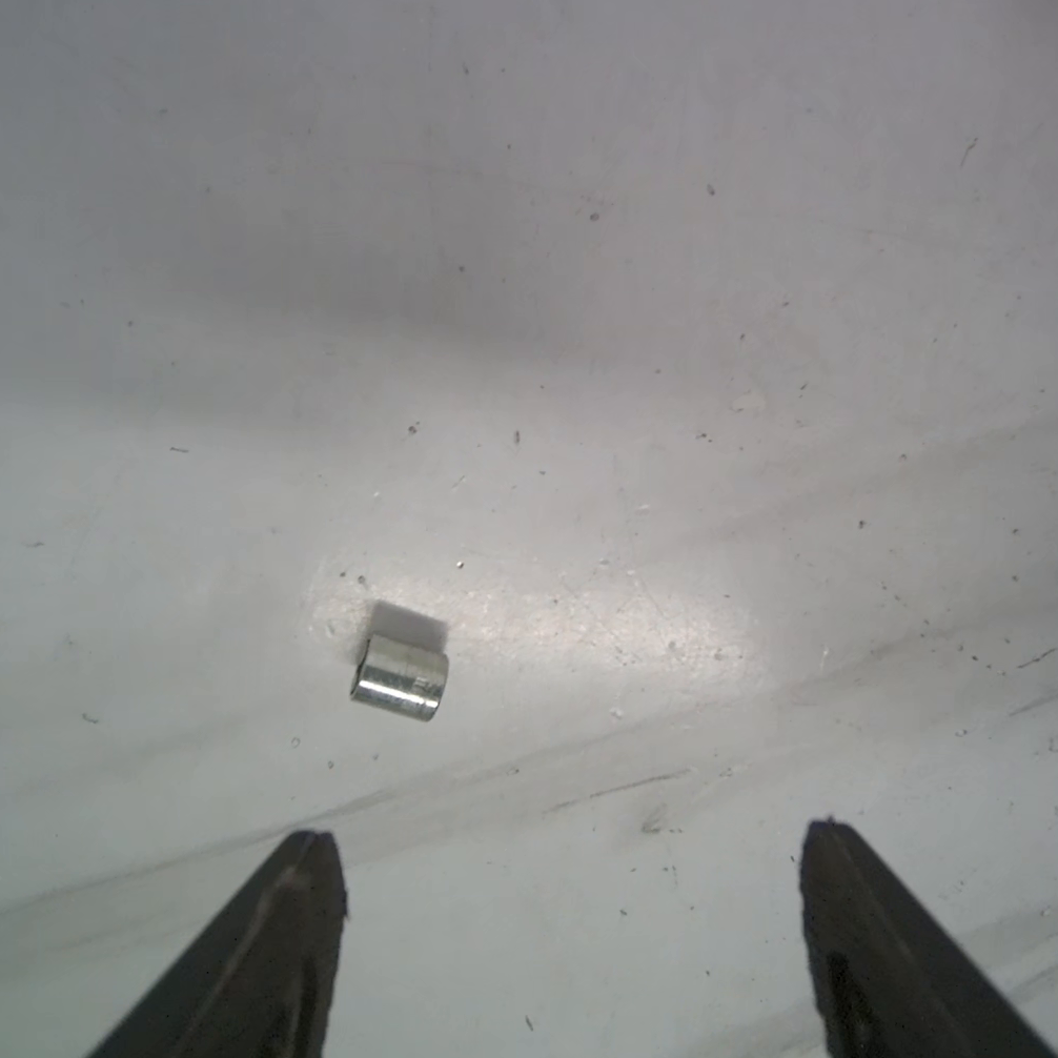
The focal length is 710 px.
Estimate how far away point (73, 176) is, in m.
0.138
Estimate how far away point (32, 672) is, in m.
0.161
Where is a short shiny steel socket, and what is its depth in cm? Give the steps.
Position in the image: (401, 676)
Edge pixels: (359, 666), (443, 690)
Apparent span = sqrt((443 - 359)^2 + (690 - 666)^2) = 87 px
Real span ≈ 2.0 cm
Depth = focal length * real span / apparent span = 710 * 2.0 / 87 = 16.3 cm
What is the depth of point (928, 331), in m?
0.180
